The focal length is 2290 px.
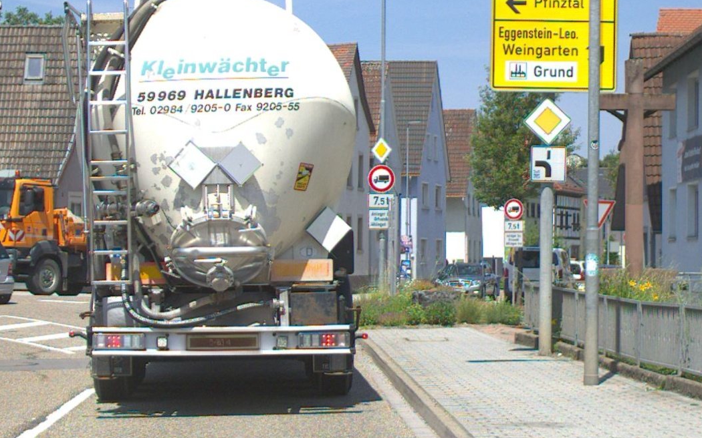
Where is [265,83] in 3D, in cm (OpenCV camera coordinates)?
(-73, -115, 1966)

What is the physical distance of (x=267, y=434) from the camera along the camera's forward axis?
18.4 m

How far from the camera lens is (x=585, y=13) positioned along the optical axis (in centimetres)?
2710

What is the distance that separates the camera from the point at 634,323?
24.1 metres

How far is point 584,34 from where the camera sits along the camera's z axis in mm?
27106

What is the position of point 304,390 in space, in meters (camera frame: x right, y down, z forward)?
(-0.48, 1.78, 23.77)

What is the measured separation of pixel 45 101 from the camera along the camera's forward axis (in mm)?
72252

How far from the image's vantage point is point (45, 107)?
72.2 metres

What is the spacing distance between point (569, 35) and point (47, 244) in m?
32.6

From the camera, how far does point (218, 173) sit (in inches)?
768

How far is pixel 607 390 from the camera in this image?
21.4 meters

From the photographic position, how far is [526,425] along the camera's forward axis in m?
17.5

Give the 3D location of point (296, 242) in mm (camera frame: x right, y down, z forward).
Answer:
(-475, 205, 19931)

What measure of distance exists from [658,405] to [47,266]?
4069 centimetres

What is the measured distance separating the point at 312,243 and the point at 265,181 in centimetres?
99

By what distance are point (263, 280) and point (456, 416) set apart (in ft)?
8.12

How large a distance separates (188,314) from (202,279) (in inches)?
13.1

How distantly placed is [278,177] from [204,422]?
220 cm
